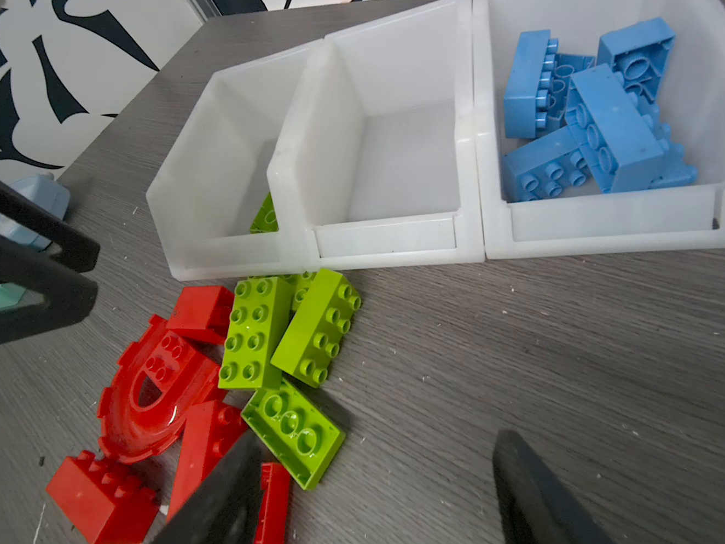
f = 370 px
Q: A curtain is lowered over the photo from its top edge. Which of the blue brick at [634, 49] or the lime brick at [259, 319] gets covered first?
A: the blue brick
Q: If a person has spotted the lime green lego at [295, 430], is looking leftward in the picture the right advice for finding the blue brick at [634, 49]?
A: no
Q: If this photo were flipped top to bottom, which half would the blue brick at [634, 49] appear in, left or right?
A: right
